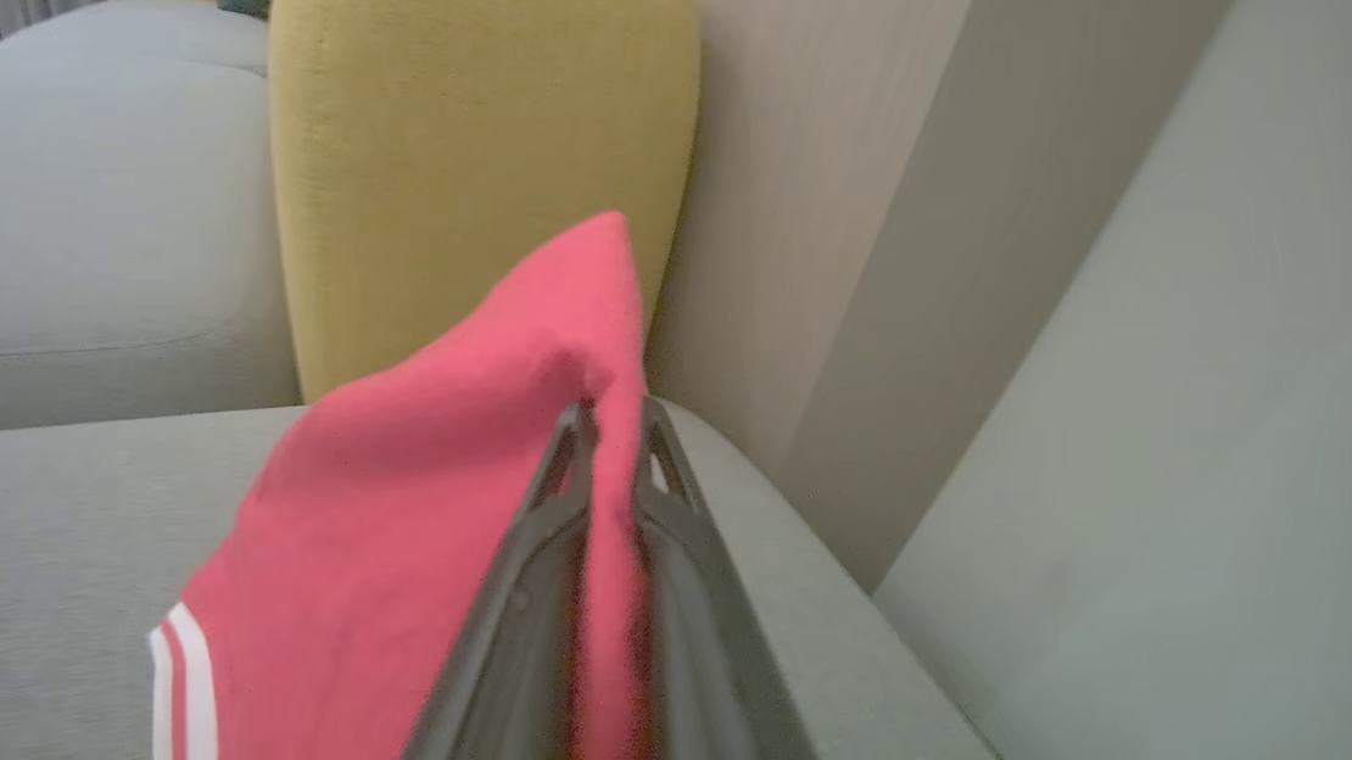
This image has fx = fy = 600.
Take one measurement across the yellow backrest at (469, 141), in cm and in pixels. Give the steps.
Actual size ≈ 29.5 cm
Opposite edges: (273, 141), (691, 141)
Apparent size = 691 − 273 = 418 px
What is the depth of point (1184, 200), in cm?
35.1
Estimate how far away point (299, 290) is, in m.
0.465
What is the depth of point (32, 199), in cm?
54.3
